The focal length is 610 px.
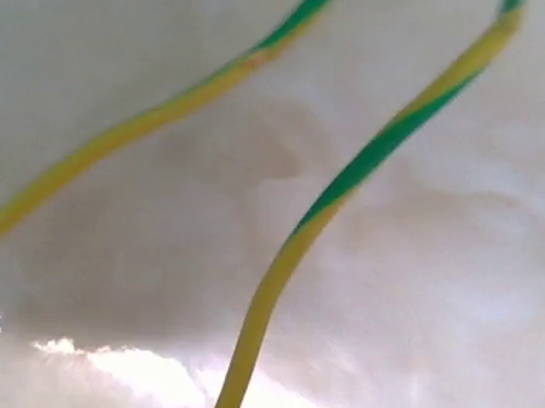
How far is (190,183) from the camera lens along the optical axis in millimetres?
102

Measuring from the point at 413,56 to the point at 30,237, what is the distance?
0.07 meters

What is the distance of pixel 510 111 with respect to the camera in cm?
11.0

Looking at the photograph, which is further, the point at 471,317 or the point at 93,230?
the point at 471,317

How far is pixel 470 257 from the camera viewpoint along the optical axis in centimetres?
11.7

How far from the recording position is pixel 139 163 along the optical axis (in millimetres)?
99

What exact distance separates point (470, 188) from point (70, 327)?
0.08m

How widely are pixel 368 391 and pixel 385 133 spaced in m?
0.05

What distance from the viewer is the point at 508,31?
0.11 metres

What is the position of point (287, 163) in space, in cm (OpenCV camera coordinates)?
(0.2, -0.7, 10.5)

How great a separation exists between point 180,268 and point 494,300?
0.06m

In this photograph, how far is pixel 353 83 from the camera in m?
0.10

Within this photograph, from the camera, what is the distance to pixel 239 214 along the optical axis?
0.10 meters

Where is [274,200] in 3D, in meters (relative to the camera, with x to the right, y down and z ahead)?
(0.000, 0.000, 0.106)

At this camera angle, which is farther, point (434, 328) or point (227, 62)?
point (434, 328)

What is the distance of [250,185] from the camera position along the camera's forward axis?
10.4 centimetres

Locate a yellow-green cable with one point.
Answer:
(373,148)
